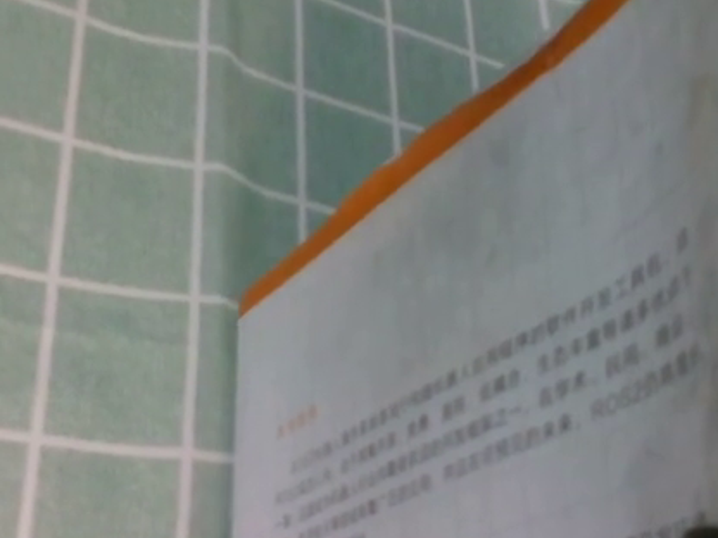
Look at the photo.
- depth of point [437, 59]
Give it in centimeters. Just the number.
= 41.2
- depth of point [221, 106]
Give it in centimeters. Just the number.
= 35.1
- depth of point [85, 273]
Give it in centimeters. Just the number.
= 30.3
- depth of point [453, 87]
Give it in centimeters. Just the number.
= 41.0
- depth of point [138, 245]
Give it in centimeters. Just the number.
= 31.4
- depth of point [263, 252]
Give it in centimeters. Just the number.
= 33.4
